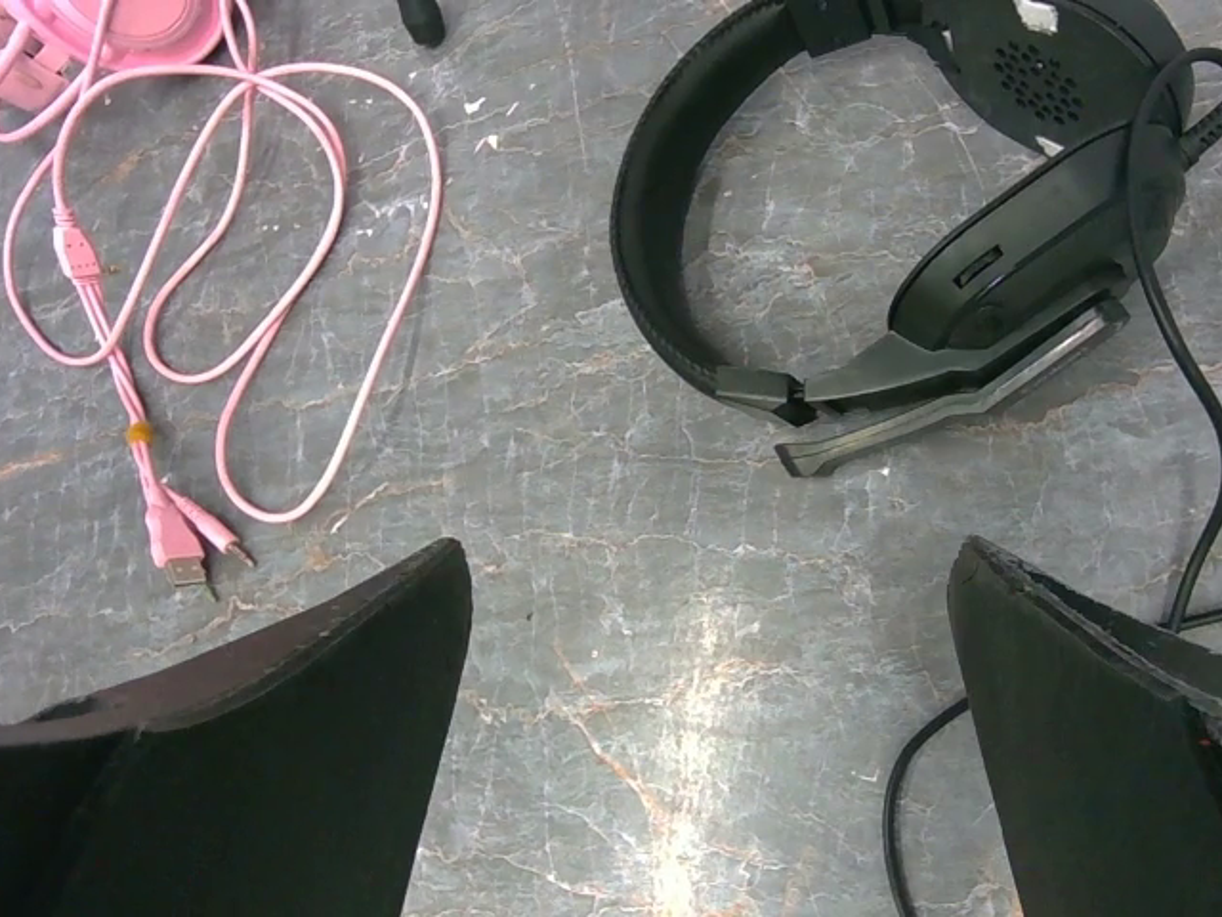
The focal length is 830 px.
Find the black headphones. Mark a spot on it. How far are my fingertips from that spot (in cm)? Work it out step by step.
Where the fingertips would meet: pixel (708, 554), depth ≈ 15.0 cm
Black headphones: pixel (1005, 304), depth ≈ 21.8 cm
Forward = object depth − fingertip depth = 21.8 − 15.0 = 6.8 cm
Right of the fingertips ≈ 7.8 cm
Down from the fingertips ≈ -5.8 cm
Total distance = √(forward² + right² + down²) = √(6.8² + 7.8² + (-5.8)²) = 11.9 cm
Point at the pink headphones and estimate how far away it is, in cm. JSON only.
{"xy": [10, 65], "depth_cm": 41.0}
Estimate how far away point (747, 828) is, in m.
0.263
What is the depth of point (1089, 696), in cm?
9.3
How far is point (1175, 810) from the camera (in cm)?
7.6
